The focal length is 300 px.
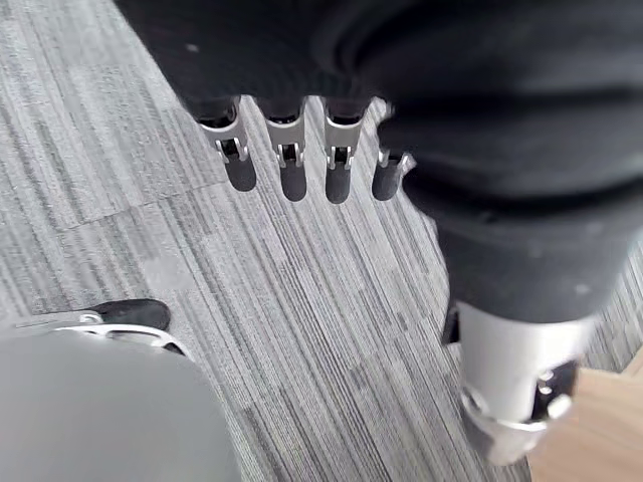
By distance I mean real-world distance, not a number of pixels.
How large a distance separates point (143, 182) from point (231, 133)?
483 mm

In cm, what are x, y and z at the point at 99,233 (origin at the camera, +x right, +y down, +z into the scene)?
(-35.8, -2.5, 47.6)

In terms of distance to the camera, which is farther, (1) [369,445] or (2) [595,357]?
(2) [595,357]

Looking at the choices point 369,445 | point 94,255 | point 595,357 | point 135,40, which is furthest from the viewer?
point 595,357

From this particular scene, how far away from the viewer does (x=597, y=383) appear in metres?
0.590

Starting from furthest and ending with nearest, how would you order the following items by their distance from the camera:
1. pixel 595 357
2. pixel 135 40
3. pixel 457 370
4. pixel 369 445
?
pixel 595 357 → pixel 457 370 → pixel 369 445 → pixel 135 40

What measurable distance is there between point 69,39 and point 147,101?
142 millimetres

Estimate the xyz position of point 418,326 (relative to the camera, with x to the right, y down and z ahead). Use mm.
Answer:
(215, 188, 738)

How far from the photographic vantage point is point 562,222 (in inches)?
1.73

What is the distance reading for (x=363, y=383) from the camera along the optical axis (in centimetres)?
65.9

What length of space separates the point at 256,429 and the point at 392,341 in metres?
0.334

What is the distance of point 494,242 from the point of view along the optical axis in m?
0.046

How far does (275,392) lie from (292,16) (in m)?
0.621

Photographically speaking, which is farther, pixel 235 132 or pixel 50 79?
pixel 50 79

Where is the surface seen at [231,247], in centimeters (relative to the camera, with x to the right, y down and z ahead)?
(-18.5, -0.4, 57.3)

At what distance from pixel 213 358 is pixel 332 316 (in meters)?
0.241

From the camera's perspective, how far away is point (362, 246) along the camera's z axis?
0.697 meters

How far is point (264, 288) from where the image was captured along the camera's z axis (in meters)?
0.592

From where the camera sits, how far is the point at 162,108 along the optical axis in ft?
1.769

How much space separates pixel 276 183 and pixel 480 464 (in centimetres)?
85.0

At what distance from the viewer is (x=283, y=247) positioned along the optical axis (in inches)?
24.32

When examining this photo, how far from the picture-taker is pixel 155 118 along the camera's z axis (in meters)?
0.532

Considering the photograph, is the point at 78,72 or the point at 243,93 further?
the point at 78,72
